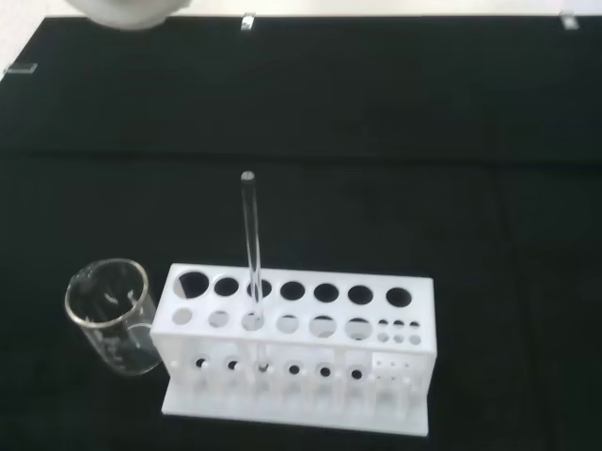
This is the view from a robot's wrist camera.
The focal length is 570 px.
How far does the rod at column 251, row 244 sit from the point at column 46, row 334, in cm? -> 29.2 cm
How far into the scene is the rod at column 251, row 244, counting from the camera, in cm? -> 39.3 cm
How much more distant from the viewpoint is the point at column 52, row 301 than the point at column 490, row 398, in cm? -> 8.6 cm
